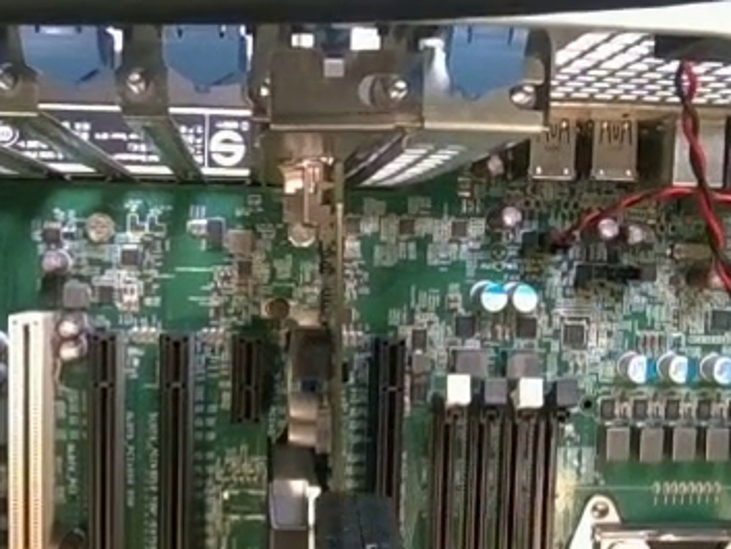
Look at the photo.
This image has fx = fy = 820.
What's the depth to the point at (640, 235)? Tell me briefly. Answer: Looks like 243 millimetres.
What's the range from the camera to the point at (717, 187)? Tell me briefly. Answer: Maybe 231 millimetres.
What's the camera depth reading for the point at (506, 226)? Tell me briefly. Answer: It's roughly 242 millimetres from the lens.
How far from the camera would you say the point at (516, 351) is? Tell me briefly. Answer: Maybe 248 millimetres.
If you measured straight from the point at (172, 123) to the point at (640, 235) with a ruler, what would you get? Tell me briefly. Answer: Around 153 millimetres.
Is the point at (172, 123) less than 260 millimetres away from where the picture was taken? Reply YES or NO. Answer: YES.
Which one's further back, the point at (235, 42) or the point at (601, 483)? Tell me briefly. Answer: The point at (601, 483) sits farther back.
